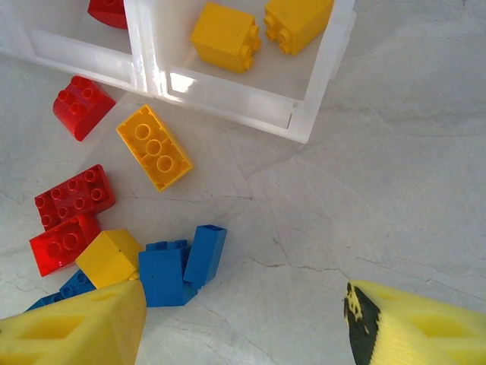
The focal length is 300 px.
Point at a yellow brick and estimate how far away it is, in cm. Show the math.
Location: (225, 39)
Opposite edges: (194, 27), (258, 48)
Apparent size = sqrt((258 - 194)^2 + (48 - 27)^2) = 67 px
Real size ≈ 5.0 cm
Depth = focal length * real size / apparent size = 300 * 5.0 / 67 = 22.4 cm
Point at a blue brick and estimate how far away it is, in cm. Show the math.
Location: (162, 261)
Opposite edges: (161, 242), (171, 306)
Apparent size = sqrt((171 - 161)^2 + (306 - 242)^2) = 65 px
Real size ≈ 4.4 cm
Depth = focal length * real size / apparent size = 300 * 4.4 / 65 = 20.3 cm
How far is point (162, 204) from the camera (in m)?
0.245
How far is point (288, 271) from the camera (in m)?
0.223
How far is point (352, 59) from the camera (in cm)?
23.1
